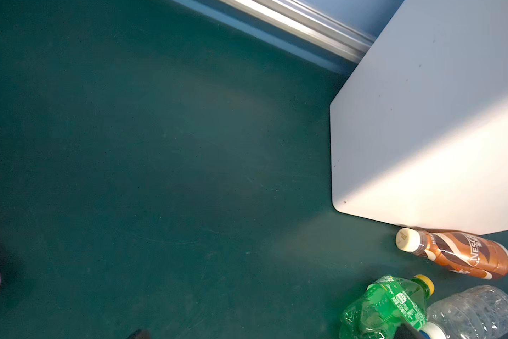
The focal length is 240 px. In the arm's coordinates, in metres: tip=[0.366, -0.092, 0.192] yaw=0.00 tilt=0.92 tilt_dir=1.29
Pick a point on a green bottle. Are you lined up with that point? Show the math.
Green bottle: at (393, 299)
Where the gripper would land if lowered straight down: (208, 318)
Error right in the image ≈ 0.216 m
Error up in the image ≈ 0.017 m
Image right, in the arm's axes = (cos(yaw), sin(yaw)) = (cos(0.00), sin(0.00)) = (1.000, 0.000)
Image up, in the arm's axes = (-sin(yaw), cos(yaw)) = (0.000, 1.000)
Move = error right × image right + error up × image up = 0.216 × (1.000, 0.000) + 0.017 × (0.000, 1.000) = (0.216, 0.017) m
Target = tip + move = (0.366, -0.092) + (0.216, 0.017) = (0.582, -0.075) m
Length of the move = √(0.216² + 0.017²) = 0.217 m
Lined up (within 0.02 m)? 0.217 ≥ 0.02, so no
